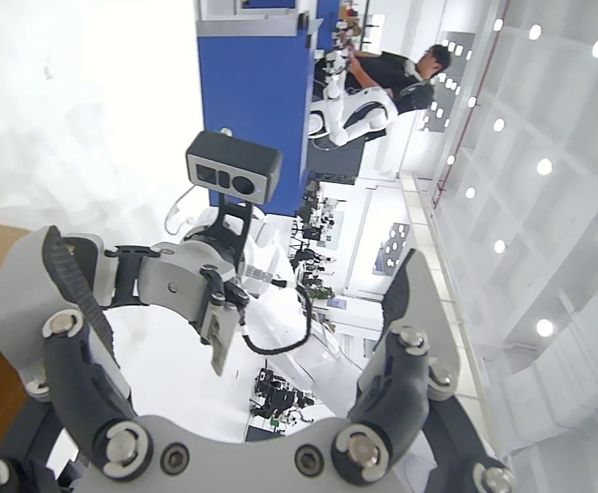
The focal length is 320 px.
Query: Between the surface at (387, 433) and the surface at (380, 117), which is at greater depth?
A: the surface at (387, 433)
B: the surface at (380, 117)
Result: B
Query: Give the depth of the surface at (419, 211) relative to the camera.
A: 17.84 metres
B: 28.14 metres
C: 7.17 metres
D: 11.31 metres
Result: C
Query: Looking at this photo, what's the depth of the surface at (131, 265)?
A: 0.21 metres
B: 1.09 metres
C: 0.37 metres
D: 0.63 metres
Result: A
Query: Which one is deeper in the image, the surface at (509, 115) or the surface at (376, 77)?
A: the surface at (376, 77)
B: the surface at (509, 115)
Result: B
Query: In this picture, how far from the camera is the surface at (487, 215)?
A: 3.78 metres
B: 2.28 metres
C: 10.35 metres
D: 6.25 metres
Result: D
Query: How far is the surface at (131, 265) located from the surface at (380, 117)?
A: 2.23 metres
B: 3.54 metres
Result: A
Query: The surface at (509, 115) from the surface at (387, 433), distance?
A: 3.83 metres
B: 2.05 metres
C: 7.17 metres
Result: C
